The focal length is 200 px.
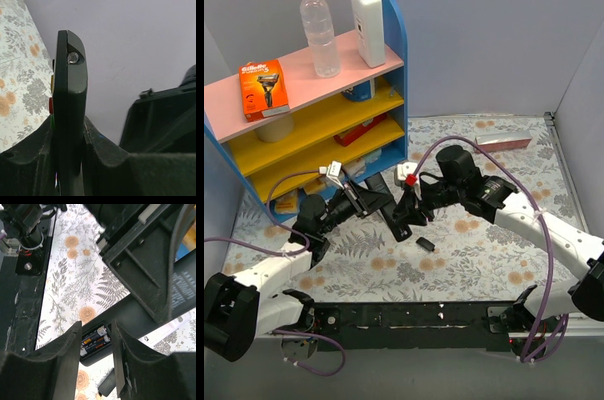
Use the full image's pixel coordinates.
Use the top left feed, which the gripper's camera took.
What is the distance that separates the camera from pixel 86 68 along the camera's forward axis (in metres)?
0.08

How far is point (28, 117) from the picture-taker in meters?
0.47

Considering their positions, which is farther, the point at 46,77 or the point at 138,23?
the point at 138,23

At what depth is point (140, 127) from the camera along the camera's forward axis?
19.6cm

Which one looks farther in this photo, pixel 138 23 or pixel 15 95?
pixel 138 23

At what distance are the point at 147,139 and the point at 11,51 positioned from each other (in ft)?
1.47

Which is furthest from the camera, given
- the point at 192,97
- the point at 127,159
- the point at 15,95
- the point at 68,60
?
the point at 15,95

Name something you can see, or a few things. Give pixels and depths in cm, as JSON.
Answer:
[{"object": "remote control", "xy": [69, 73], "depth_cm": 7.5}]

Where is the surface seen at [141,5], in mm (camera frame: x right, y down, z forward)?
(148, -317, 693)

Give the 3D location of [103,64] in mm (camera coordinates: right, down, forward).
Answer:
(21, -126, 765)

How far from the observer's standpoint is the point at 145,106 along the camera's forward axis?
20.6cm

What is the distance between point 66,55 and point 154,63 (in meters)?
0.70

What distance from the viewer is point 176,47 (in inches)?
28.13

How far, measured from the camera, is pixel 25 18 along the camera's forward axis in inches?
25.59

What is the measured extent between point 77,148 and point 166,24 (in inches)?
27.85

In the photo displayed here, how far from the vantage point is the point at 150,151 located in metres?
0.16

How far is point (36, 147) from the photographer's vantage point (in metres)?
0.08

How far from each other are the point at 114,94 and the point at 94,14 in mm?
309
